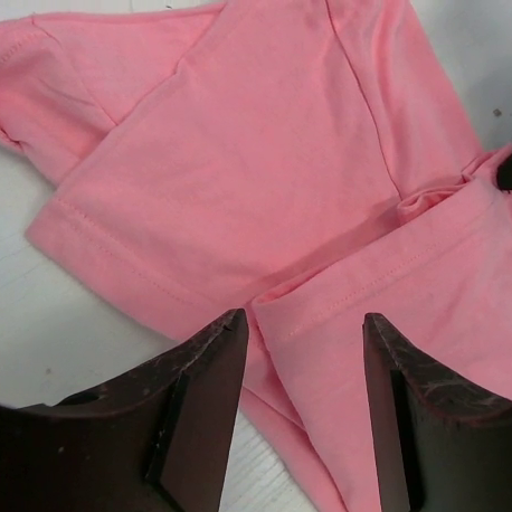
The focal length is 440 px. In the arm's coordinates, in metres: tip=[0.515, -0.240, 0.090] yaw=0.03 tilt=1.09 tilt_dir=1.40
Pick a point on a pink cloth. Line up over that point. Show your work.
Pink cloth: at (234, 150)
Spot straight below the gripper: (270, 326)
Error right in the image ≈ -0.018 m
Error up in the image ≈ 0.082 m
Image right, in the arm's axes = (cos(yaw), sin(yaw)) = (cos(0.03), sin(0.03)) = (1.000, 0.030)
Image up, in the arm's axes = (-sin(yaw), cos(yaw)) = (-0.030, 1.000)
Move = error right × image right + error up × image up = -0.018 × (1.000, 0.030) + 0.082 × (-0.030, 1.000) = (-0.020, 0.081) m
Target = tip + move = (0.515, -0.240) + (-0.020, 0.081) = (0.495, -0.159) m
Length of the move = √((-0.020)² + 0.081²) = 0.083 m
Lined up already (within 0.02 m)? 0.083 ≥ 0.02, so no
